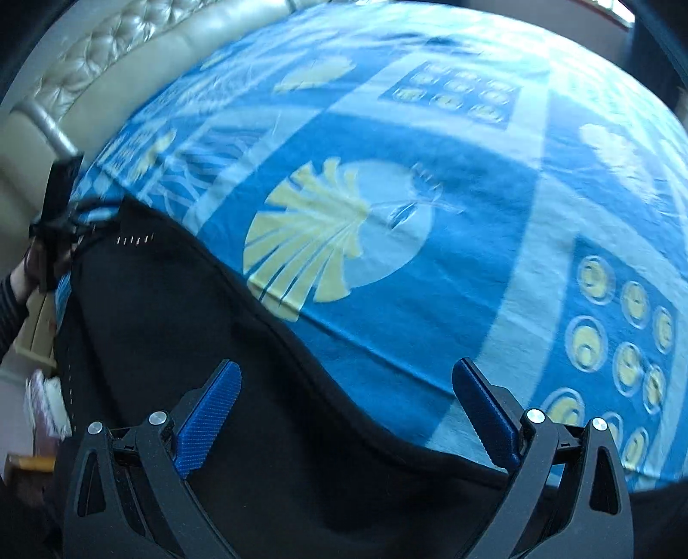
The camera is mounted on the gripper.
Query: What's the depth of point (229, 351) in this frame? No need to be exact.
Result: About 138 mm from the camera.
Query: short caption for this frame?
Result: Dark garment on a patterned bed
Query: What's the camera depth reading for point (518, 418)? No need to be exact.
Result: I'd estimate 64 mm.
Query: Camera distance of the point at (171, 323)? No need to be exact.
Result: Close to 149 mm.
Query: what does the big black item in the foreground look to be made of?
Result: Fabric
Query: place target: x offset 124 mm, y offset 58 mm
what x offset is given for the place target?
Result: The x offset is 124 mm.
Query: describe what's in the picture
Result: A gripper with blue pads faces a black garment lying on a bed with a blue and yellow printed cover, while a hand at the left holds another dark device by the garment's edge.
